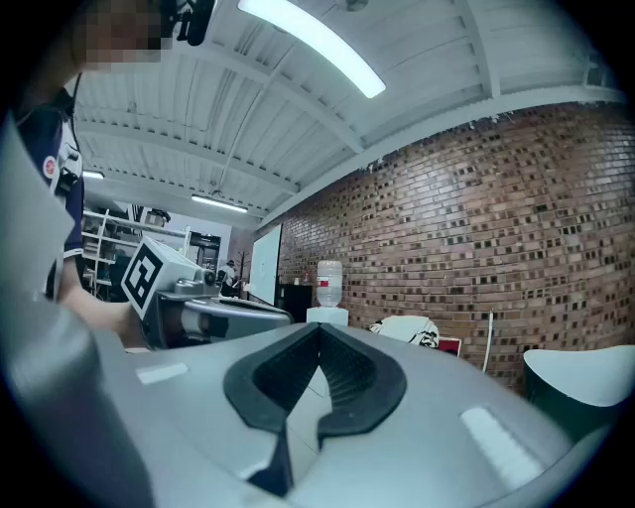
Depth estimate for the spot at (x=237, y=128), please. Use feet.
The spot at (x=237, y=128) is at a depth of 4.8 ft.
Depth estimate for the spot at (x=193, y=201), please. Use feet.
Looking through the camera, the spot at (x=193, y=201) is about 9.8 ft away.
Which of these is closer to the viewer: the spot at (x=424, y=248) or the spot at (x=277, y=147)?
When the spot at (x=424, y=248) and the spot at (x=277, y=147) are compared by distance to the camera, the closer is the spot at (x=424, y=248).
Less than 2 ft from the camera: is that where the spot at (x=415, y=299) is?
no
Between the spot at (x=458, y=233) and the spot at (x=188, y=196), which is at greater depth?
Of the two, the spot at (x=458, y=233) and the spot at (x=188, y=196), the farther is the spot at (x=188, y=196).
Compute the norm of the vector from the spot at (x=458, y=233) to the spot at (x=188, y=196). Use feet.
The distance separating the spot at (x=458, y=233) and the spot at (x=188, y=196) is roughly 15.4 ft.
